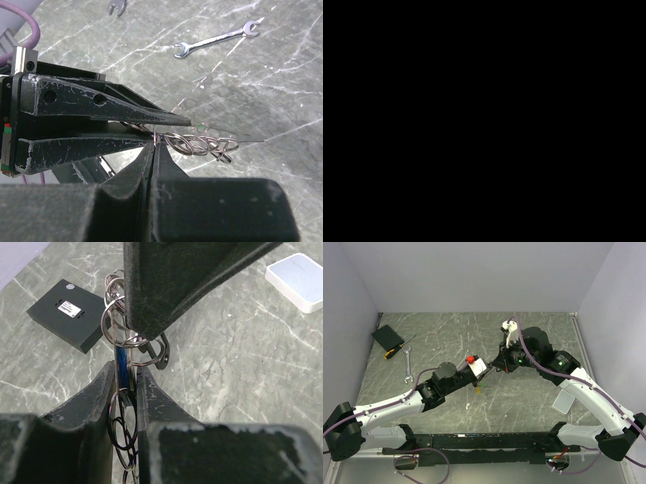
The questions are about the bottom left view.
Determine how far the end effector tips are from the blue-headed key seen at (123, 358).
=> 2.1 centimeters, roughly.
